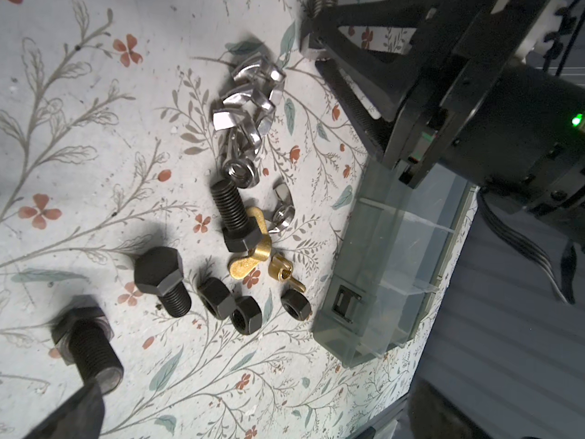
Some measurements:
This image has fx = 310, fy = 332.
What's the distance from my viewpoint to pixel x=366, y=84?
16.9 centimetres
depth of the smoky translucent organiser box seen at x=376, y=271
29.2 centimetres
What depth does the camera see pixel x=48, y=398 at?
14.2 centimetres
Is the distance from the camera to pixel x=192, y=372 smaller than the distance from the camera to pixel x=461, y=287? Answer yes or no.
yes
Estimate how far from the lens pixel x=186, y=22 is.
14.5 centimetres
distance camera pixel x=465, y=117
14.0 centimetres
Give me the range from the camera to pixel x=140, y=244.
15.8 centimetres
